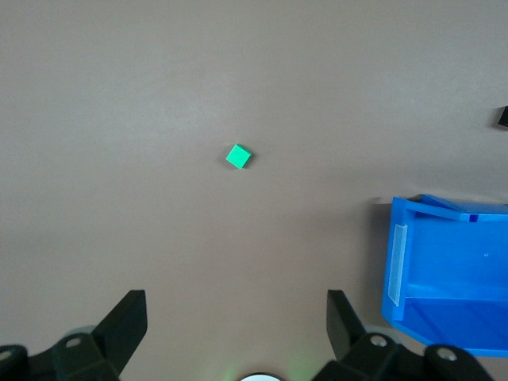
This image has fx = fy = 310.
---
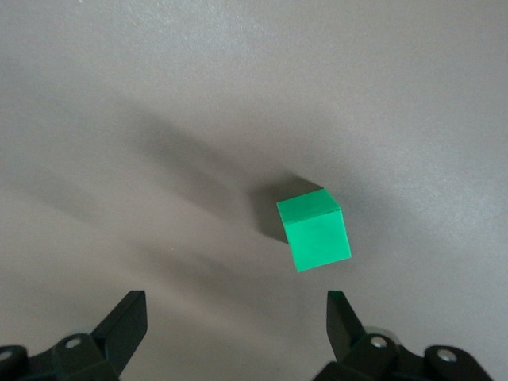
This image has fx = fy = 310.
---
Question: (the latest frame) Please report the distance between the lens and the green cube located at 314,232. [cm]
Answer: The green cube located at 314,232 sits 16.5 cm from the camera.

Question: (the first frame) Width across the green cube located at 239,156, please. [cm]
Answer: To fit around the green cube located at 239,156, the fingers should spread 3.6 cm.

